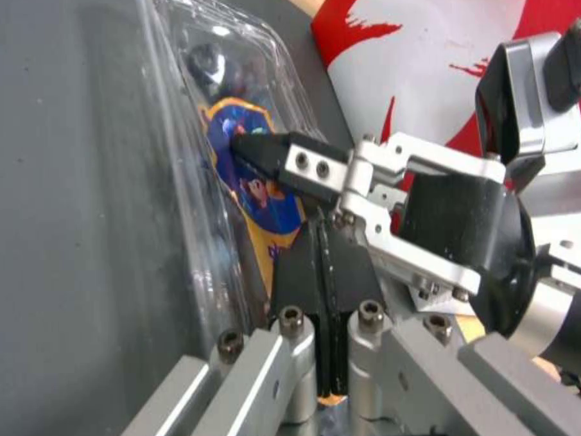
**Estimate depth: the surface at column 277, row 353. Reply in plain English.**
Roughly 8.4 centimetres from the viewpoint.

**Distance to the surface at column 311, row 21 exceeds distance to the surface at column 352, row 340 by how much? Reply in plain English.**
30.4 centimetres farther.

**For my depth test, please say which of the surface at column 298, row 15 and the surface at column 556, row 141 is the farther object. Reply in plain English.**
The more distant is the surface at column 298, row 15.

